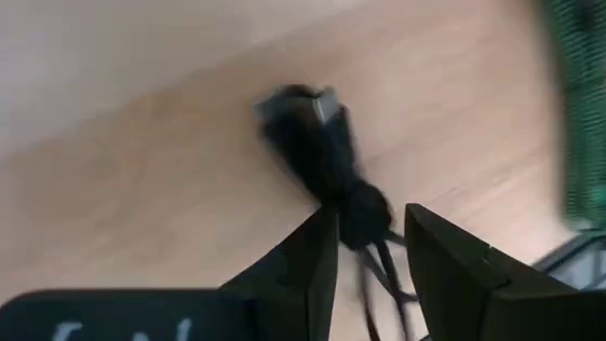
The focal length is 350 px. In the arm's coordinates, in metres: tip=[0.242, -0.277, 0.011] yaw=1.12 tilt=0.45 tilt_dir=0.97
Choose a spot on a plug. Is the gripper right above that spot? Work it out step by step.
Plug: at (300, 109)
Where the gripper would land: (358, 207)
Gap right in the image ≈ -0.015 m
Gap up in the image ≈ 0.034 m
Image right, in the arm's axes = (cos(yaw), sin(yaw)) = (cos(1.12), sin(1.12)) = (0.436, 0.900)
Image up, in the arm's axes = (-sin(yaw), cos(yaw)) = (-0.900, 0.436)
Move = gap right · image right + gap up · image up = -0.015 · (0.436, 0.900) + 0.034 · (-0.900, 0.436) = (-0.037, 0.001) m
Target = tip + move = (0.242, -0.277) + (-0.037, 0.001) = (0.205, -0.276) m
Distance to move = √((-0.037)² + 0.001²) = 0.037 m
Lined up (within 0.02 m)? 0.037 ≥ 0.02, so no
